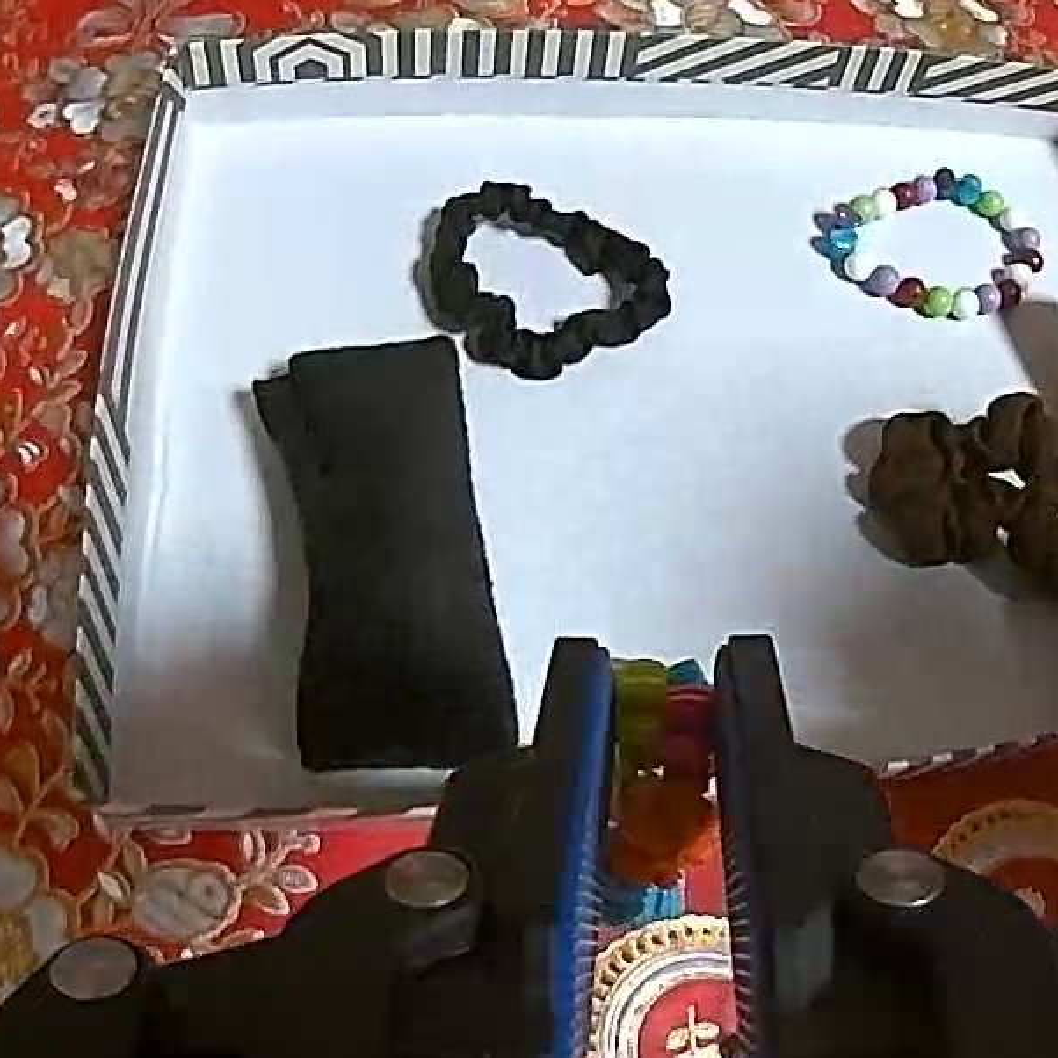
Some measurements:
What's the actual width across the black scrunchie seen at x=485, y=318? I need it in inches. 2.6 inches.
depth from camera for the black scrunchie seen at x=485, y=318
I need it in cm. 29.6 centimeters.
